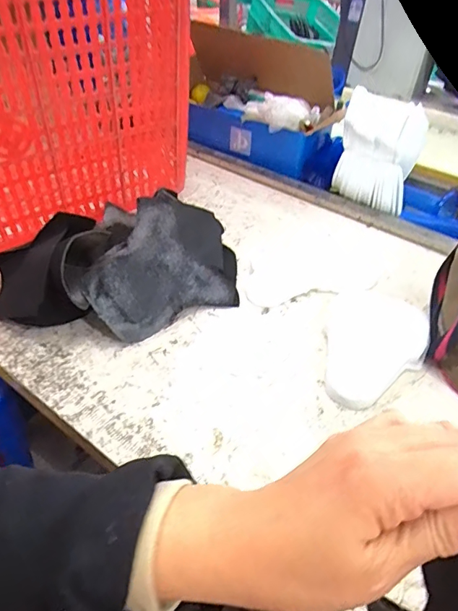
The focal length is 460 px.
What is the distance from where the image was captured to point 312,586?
188 millimetres

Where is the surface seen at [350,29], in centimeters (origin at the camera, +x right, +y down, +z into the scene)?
(28.6, -64.7, 108.4)

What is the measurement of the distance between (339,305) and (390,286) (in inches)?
3.66

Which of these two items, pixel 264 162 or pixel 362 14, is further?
pixel 362 14

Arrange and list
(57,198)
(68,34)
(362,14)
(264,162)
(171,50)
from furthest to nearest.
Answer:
(362,14) > (264,162) > (57,198) > (171,50) > (68,34)

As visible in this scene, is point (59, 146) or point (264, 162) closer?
point (59, 146)

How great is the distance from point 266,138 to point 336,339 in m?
0.455

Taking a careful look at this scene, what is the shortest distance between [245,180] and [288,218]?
141 millimetres

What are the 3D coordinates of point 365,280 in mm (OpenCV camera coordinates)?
(192, -35, 649)

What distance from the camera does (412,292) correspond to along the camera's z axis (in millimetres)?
636

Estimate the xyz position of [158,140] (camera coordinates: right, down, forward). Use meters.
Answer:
(-0.104, -0.245, 0.684)

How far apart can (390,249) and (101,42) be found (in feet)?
1.596

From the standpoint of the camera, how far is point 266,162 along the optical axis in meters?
0.883

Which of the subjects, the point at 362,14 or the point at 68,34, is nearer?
the point at 68,34

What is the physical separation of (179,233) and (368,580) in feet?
1.581

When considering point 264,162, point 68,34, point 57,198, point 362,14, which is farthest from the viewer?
point 362,14

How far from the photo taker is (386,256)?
695 millimetres

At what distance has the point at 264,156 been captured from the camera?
0.878 m

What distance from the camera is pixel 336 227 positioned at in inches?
29.69

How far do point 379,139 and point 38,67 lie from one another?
0.506 m

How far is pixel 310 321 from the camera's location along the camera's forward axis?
1.930 ft

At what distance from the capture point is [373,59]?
106.9 centimetres

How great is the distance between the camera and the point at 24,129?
0.569 m
